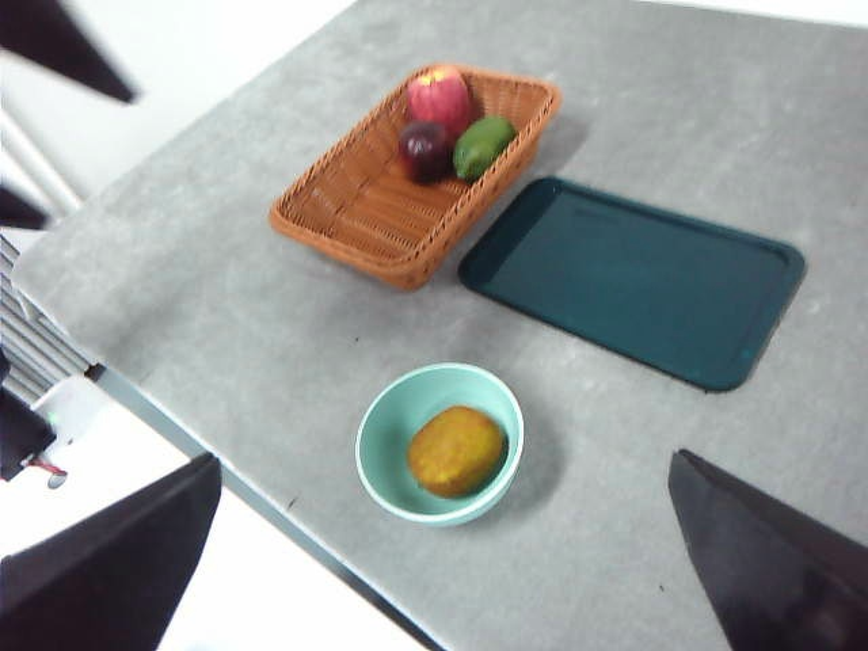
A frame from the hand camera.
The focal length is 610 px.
When carrying the dark green tray @ (685, 294) past obstacles, does the arm need more clearance than with the red fruit @ (438, 95)?
yes
If a list named the green fruit @ (490, 134) as the compact one and the dark green tray @ (685, 294) as the bulky one, would the list contain an error?
no
Hit the dark green tray @ (685, 294) sideways toward the nearest side edge of the frame. Which way is that, right or left?
right
Suppose a half-photo thumbnail must exclude the dark green tray @ (685, 294). Which half, right or left, should it show?
left
